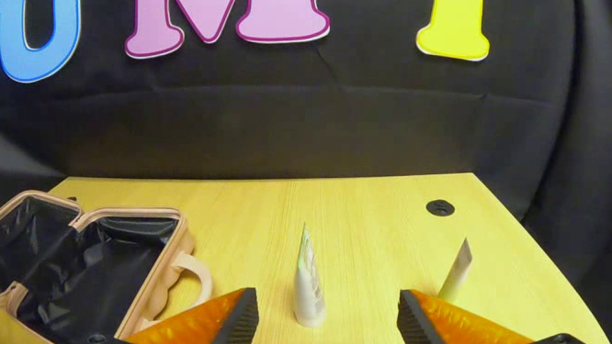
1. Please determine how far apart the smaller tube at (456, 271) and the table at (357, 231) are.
21 cm
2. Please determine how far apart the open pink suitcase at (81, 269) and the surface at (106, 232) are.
10 cm
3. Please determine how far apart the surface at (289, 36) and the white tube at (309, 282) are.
42 cm
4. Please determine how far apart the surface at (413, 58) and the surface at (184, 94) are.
43 cm
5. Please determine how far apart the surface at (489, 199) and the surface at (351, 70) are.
41 cm
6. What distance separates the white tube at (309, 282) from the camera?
26 cm
